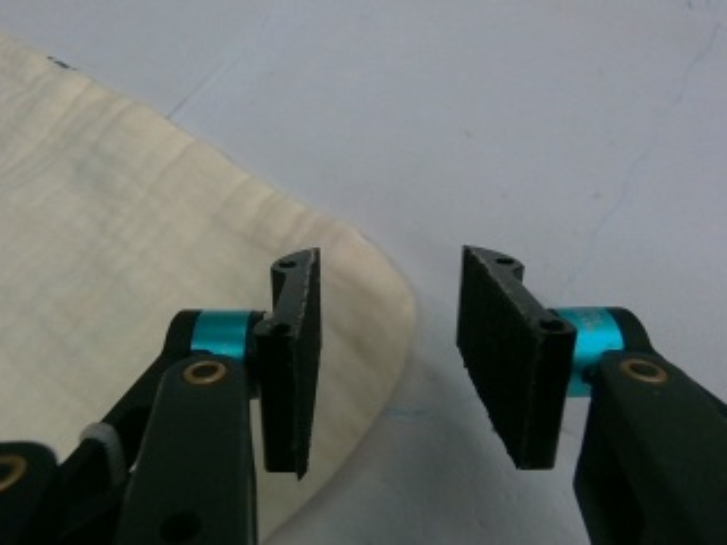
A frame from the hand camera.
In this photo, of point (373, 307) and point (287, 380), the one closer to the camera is point (287, 380).
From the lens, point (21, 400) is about 123 mm away.
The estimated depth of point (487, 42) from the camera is 158 mm.
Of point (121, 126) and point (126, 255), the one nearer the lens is point (126, 255).
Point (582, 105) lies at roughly 143 mm from the camera.
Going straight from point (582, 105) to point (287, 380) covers 121 mm.
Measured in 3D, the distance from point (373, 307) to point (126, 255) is 74 mm.
